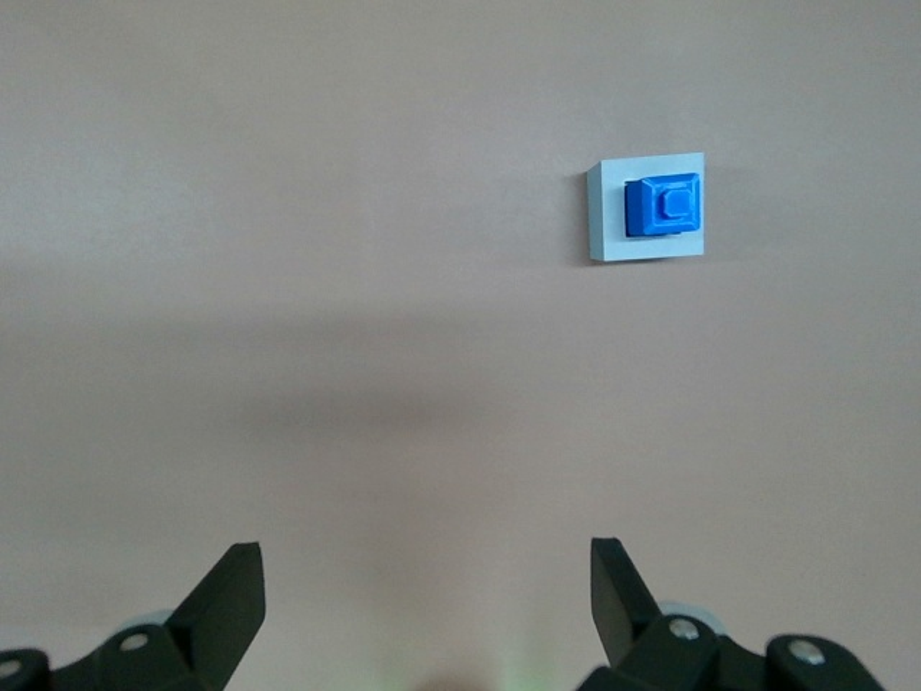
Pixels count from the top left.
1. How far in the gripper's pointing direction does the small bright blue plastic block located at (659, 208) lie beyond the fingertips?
about 33.2cm
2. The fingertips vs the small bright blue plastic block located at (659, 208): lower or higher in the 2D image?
lower
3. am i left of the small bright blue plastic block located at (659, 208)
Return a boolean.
true
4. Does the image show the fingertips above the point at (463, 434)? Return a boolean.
false
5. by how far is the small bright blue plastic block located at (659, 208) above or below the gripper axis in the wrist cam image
up 12.9cm
